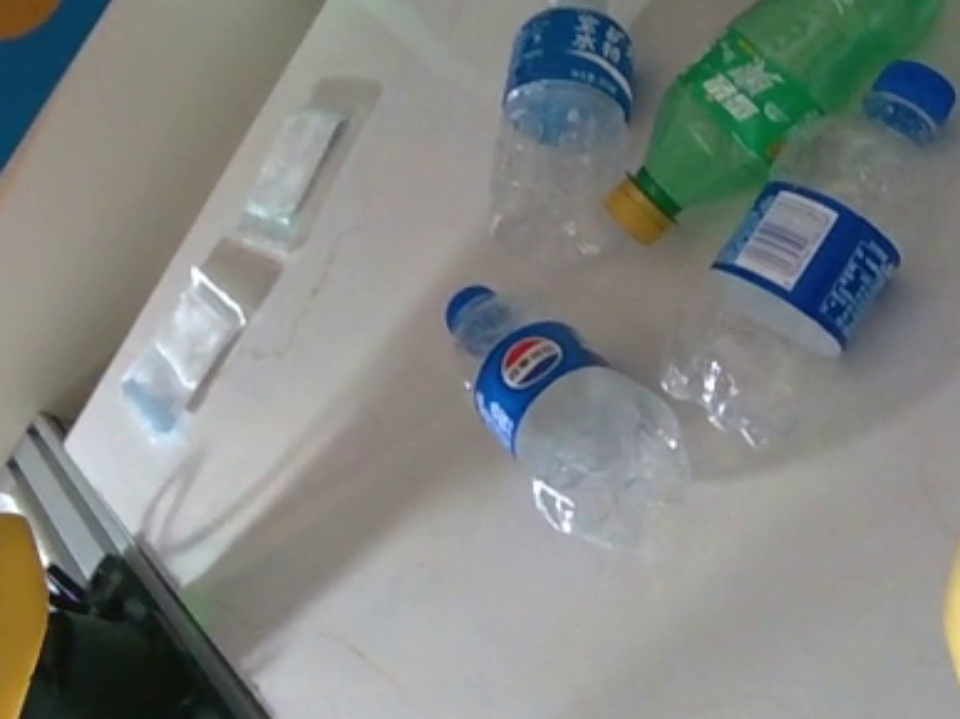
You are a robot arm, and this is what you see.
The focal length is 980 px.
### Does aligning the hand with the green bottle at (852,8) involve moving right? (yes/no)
Yes.

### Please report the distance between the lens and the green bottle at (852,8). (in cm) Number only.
38.9

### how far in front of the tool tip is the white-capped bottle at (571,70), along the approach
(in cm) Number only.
38.3

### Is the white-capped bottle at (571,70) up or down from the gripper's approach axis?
down

